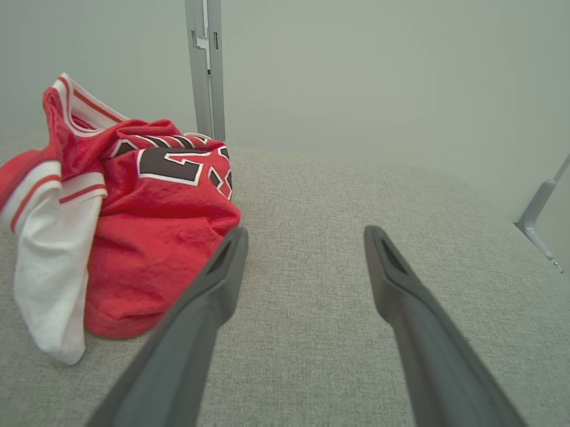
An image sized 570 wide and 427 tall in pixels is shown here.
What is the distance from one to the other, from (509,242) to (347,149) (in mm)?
527

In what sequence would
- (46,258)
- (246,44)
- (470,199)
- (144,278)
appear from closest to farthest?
(46,258), (144,278), (470,199), (246,44)

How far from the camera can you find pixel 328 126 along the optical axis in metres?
0.774

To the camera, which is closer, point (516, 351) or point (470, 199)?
point (516, 351)

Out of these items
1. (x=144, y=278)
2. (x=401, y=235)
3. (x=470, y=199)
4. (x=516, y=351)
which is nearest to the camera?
(x=144, y=278)

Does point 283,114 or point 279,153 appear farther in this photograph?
point 283,114

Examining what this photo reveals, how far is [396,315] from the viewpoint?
0.078 meters

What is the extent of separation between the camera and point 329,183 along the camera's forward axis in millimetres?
392

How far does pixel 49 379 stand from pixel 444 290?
0.295 meters

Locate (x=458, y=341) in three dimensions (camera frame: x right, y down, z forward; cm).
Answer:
(3.8, 2.8, 6.2)

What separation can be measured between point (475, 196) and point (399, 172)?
0.116 m

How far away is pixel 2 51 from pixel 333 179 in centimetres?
88.4

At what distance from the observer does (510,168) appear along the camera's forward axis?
31.51 inches

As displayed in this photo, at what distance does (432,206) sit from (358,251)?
0.155 m

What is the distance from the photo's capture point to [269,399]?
177 millimetres

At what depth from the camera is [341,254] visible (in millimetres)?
277

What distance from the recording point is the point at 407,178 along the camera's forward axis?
441 millimetres

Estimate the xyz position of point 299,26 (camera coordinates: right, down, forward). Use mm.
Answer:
(33, -422, 653)

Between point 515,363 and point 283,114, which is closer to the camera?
point 515,363

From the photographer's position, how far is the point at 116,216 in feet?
0.697

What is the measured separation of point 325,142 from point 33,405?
75.0 centimetres

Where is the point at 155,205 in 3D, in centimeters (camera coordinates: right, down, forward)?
(-9.2, -0.6, 21.0)

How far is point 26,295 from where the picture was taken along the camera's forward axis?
0.161 meters
